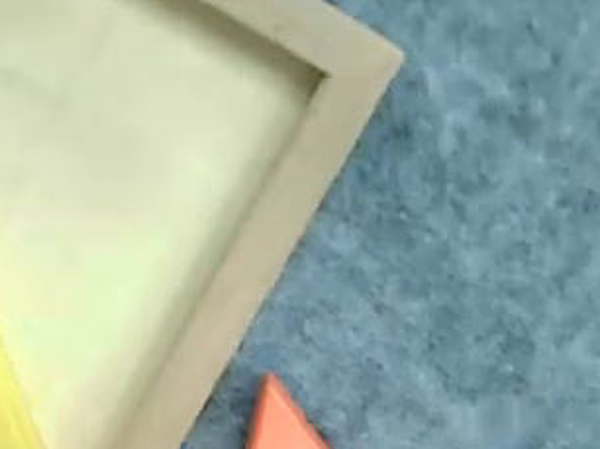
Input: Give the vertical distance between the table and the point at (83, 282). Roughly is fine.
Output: 0 cm
